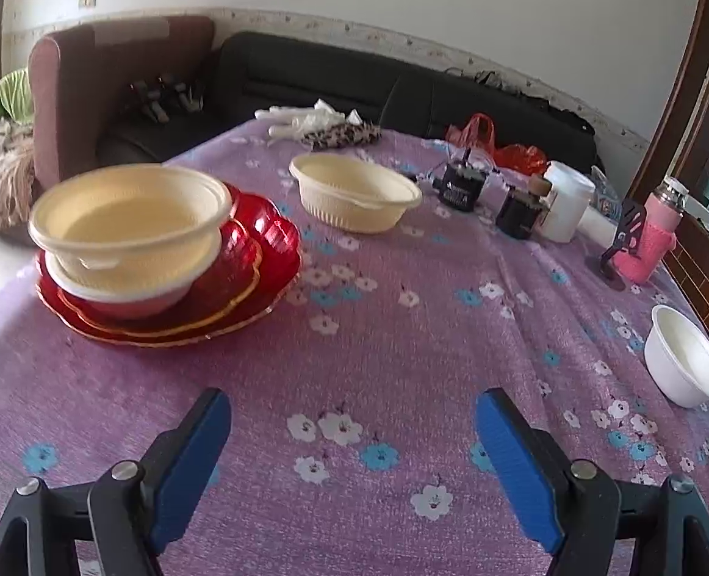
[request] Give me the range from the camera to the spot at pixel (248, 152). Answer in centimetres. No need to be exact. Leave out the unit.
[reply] 50
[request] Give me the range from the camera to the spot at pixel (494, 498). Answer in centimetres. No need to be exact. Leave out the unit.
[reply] 20
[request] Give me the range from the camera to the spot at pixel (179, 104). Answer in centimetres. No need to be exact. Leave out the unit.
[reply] 126
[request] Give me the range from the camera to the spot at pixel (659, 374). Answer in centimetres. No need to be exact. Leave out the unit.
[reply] 31
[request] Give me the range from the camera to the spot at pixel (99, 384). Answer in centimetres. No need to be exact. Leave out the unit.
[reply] 19
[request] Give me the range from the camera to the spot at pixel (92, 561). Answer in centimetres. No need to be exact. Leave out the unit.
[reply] 11
